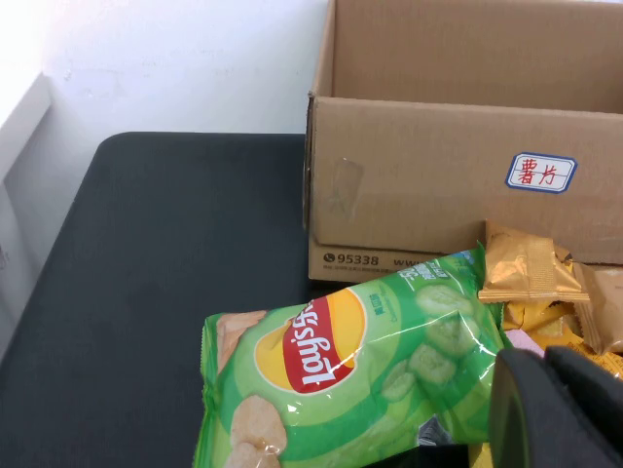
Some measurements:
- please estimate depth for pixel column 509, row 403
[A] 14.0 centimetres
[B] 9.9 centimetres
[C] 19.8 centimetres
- [B]
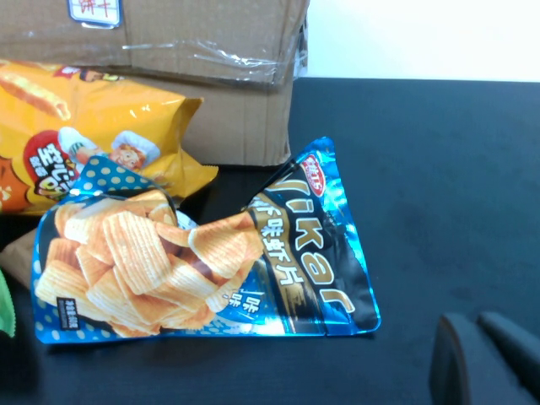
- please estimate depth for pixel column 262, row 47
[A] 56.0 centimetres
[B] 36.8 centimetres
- [B]
